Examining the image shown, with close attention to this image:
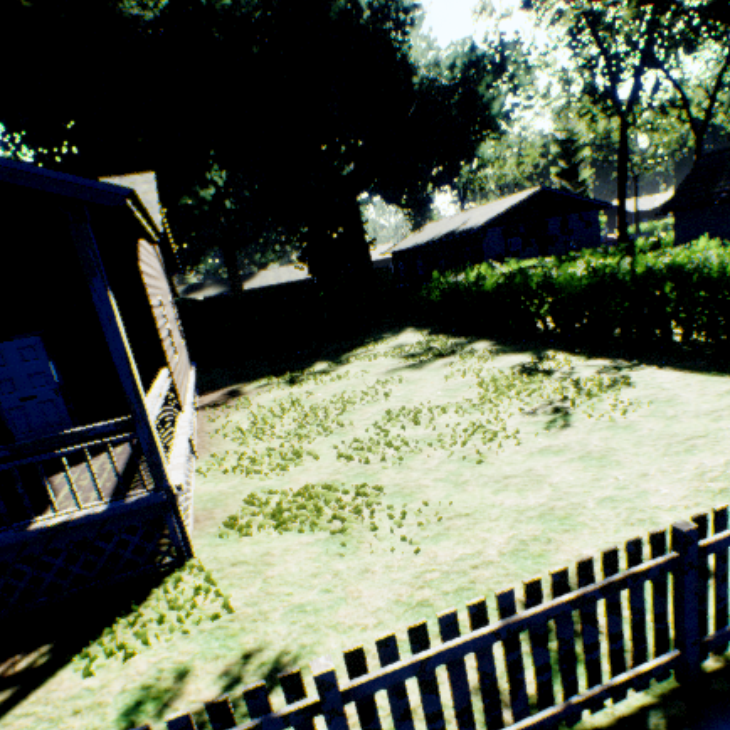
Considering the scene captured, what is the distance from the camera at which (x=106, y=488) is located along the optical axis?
770 cm

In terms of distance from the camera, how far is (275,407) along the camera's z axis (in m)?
15.5

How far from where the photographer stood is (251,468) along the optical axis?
1041 cm

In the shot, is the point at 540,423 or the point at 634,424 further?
the point at 540,423

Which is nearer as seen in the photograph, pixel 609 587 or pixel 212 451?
pixel 609 587

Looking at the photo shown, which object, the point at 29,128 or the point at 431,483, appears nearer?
the point at 431,483

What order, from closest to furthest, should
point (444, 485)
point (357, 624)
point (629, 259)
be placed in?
1. point (357, 624)
2. point (444, 485)
3. point (629, 259)

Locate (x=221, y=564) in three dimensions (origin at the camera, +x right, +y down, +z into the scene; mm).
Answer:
(-1854, 2619, 6837)

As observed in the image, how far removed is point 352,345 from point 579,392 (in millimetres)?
15228

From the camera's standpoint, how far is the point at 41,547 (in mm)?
6648

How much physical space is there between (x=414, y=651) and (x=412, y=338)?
21.5m

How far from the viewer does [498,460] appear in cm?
847

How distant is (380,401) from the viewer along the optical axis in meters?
13.9

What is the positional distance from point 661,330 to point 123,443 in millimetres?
12622

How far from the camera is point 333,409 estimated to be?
45.9ft

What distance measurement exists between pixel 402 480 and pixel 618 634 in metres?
5.16

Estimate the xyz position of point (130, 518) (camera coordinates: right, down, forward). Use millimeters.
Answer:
(-2985, 2008, 6877)

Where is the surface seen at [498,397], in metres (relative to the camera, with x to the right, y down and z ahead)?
(3.03, 0.80, 11.93)

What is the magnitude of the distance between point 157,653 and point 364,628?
2.13 metres

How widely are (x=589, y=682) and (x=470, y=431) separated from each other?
6.86 meters

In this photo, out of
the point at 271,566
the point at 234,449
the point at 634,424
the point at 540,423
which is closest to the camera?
the point at 271,566

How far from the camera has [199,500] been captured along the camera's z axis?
932cm

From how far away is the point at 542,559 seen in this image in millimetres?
5490
